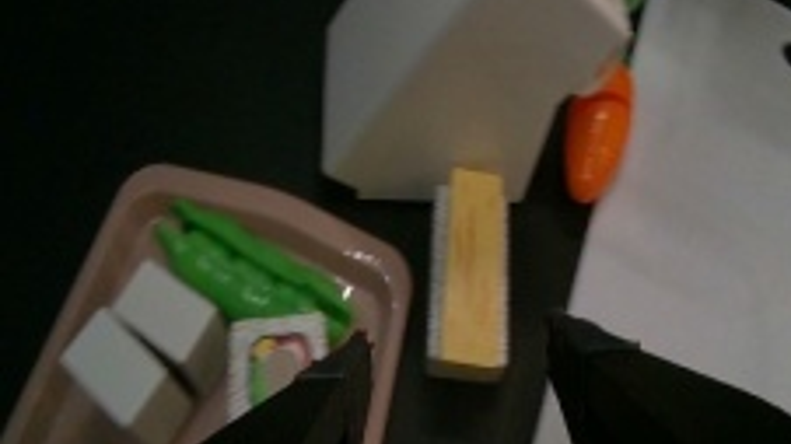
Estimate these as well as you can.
Operator: Test: the yellow wooden block width greater than 72 millimetres?
Robot: no
Operator: What distance separates the yellow wooden block near (470,270) from the pink oval tray near (85,263)? Tell me briefly.
Robot: It comes to 181 millimetres.
